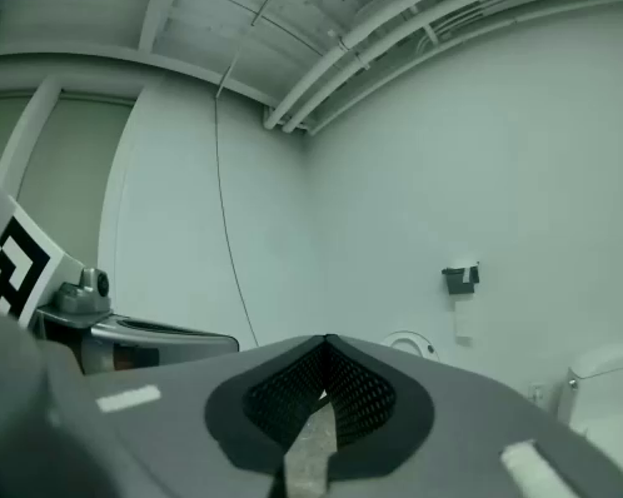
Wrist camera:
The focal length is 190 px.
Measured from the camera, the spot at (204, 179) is 113.0 cm away.
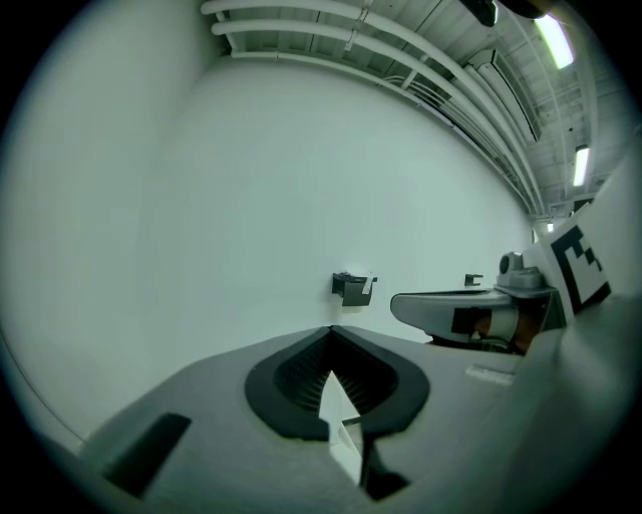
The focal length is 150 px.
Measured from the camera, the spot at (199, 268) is 53.6 cm away.
